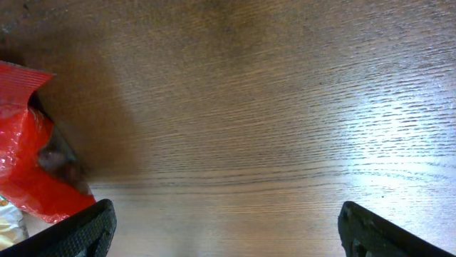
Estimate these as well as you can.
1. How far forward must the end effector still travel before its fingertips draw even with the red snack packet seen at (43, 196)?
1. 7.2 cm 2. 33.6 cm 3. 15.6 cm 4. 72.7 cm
1
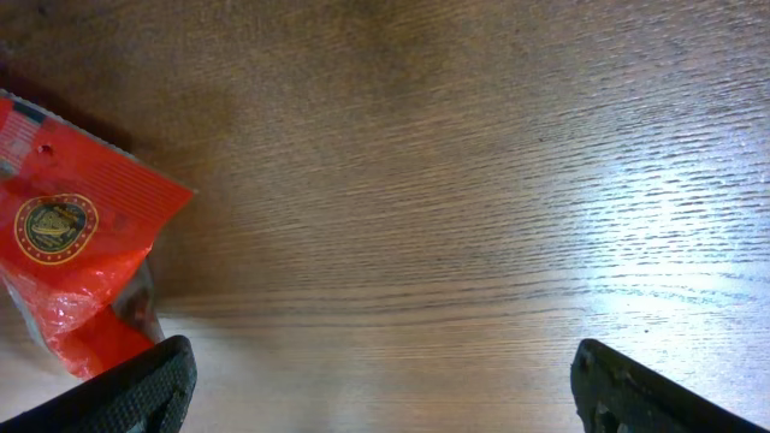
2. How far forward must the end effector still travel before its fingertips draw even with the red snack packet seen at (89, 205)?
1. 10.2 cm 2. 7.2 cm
2
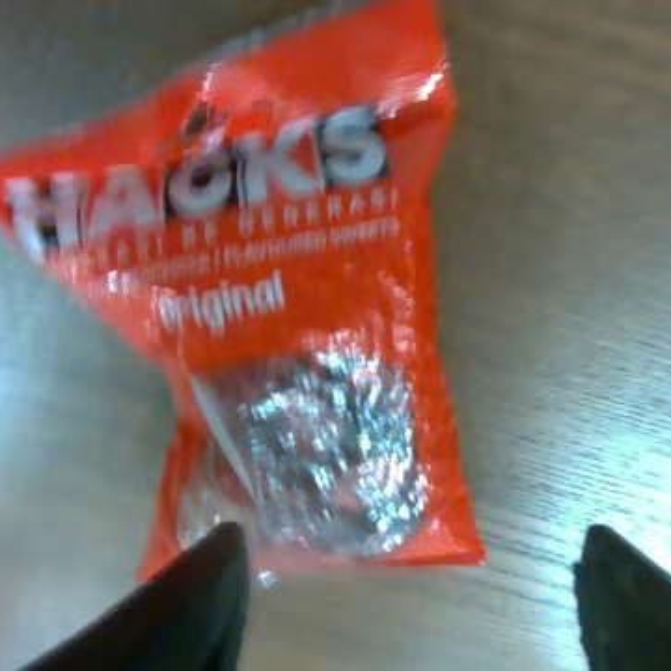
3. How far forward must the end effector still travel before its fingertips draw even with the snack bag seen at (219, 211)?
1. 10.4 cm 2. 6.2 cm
2
